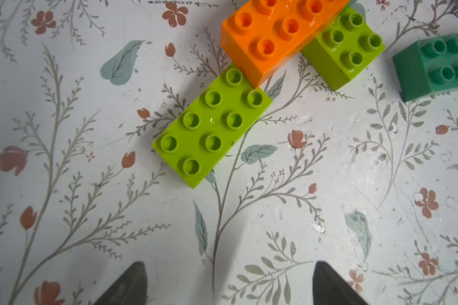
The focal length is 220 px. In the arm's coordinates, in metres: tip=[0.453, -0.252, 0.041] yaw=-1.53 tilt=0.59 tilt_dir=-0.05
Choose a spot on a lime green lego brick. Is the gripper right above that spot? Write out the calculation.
Lime green lego brick: at (196, 141)
Spot straight below the gripper: (230, 245)
Error right in the image ≈ -0.019 m
Error up in the image ≈ 0.056 m
Image right, in the arm's axes = (cos(yaw), sin(yaw)) = (cos(-1.53), sin(-1.53)) = (0.041, -0.999)
Image up, in the arm's axes = (-sin(yaw), cos(yaw)) = (0.999, 0.041)
Move = error right × image right + error up × image up = -0.019 × (0.041, -0.999) + 0.056 × (0.999, 0.041) = (0.055, 0.021) m
Target = tip + move = (0.453, -0.252) + (0.055, 0.021) = (0.508, -0.231) m
Length of the move = √(0.055² + 0.021²) = 0.059 m
Lined up (within 0.02 m)? 0.059 ≥ 0.02, so no
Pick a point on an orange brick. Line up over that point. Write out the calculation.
Orange brick: at (268, 31)
Spot straight below the gripper: (230, 245)
Error right in the image ≈ 0.019 m
Error up in the image ≈ 0.108 m
Image right, in the arm's axes = (cos(yaw), sin(yaw)) = (cos(-1.53), sin(-1.53)) = (0.041, -0.999)
Image up, in the arm's axes = (-sin(yaw), cos(yaw)) = (0.999, 0.041)
Move = error right × image right + error up × image up = 0.019 × (0.041, -0.999) + 0.108 × (0.999, 0.041) = (0.109, -0.015) m
Target = tip + move = (0.453, -0.252) + (0.109, -0.015) = (0.562, -0.267) m
Length of the move = √(0.109² + (-0.015)²) = 0.110 m
Lined up before moving (within 0.02 m)? 0.110 ≥ 0.02, so no
